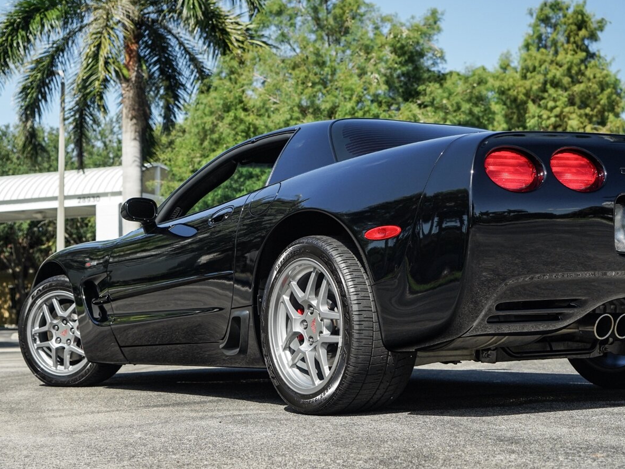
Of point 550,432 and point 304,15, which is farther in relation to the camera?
point 304,15

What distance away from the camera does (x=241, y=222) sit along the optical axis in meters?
4.17

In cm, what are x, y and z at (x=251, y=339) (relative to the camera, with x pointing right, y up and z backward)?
(-28, -49, -406)

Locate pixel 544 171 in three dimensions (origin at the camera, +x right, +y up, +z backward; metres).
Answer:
(0.87, 0.24, -3.26)

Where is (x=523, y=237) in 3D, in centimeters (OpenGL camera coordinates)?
(77, -1, -318)

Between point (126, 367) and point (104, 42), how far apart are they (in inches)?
433

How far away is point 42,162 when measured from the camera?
152ft

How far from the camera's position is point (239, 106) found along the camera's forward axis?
25354mm

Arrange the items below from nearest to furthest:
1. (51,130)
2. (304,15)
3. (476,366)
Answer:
1. (476,366)
2. (304,15)
3. (51,130)

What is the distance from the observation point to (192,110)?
82.7 feet

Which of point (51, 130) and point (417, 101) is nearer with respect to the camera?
point (417, 101)

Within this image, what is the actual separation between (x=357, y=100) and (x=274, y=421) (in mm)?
21783

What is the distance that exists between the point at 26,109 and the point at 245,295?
16.1m

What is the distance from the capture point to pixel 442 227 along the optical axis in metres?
3.21

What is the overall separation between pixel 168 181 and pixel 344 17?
8574mm

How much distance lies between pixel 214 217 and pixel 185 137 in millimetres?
22591

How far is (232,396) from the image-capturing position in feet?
15.2

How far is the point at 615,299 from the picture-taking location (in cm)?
330

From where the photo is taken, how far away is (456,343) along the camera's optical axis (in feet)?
10.8

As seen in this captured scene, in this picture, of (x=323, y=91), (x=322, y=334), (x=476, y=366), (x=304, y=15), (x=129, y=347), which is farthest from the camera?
(x=304, y=15)

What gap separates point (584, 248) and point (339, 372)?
1.06 m

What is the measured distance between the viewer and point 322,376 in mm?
3722

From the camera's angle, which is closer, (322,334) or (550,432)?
(550,432)
